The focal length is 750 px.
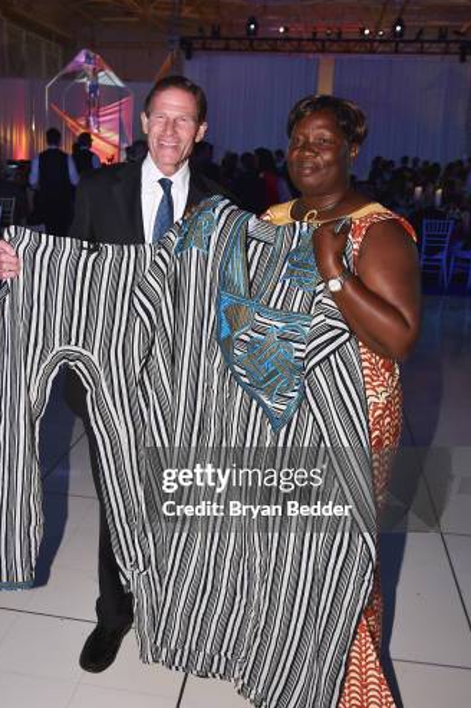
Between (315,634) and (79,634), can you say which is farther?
(79,634)

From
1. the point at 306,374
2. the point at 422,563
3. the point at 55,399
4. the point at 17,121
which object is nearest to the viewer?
the point at 306,374

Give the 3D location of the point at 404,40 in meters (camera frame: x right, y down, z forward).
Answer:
(3.43, -6.36, 15.18)

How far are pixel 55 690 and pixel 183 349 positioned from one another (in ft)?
3.21

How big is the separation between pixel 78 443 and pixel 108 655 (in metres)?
1.68

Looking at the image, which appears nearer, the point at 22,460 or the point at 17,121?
the point at 22,460

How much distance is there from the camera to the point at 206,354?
1606 mm

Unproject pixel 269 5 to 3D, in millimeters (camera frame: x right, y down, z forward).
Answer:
(800, -8288, 17632)

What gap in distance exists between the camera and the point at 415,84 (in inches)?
680

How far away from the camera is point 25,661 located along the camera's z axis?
2006mm

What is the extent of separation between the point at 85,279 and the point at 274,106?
671 inches

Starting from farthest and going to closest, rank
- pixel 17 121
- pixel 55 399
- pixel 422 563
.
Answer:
pixel 17 121
pixel 55 399
pixel 422 563

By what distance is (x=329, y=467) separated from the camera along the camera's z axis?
1.58 meters

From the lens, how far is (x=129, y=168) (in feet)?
6.30

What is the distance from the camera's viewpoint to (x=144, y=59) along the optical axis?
21000 millimetres

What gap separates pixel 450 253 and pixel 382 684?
787cm

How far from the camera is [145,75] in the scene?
21.2 m

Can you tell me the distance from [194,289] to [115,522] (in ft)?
1.91

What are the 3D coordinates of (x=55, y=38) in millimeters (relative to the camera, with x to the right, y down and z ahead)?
(-4668, -8184, 19080)

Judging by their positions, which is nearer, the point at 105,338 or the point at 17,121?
the point at 105,338

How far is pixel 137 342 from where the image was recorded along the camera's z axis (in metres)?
1.63

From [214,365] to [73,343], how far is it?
1.04 ft

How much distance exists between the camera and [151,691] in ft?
6.32
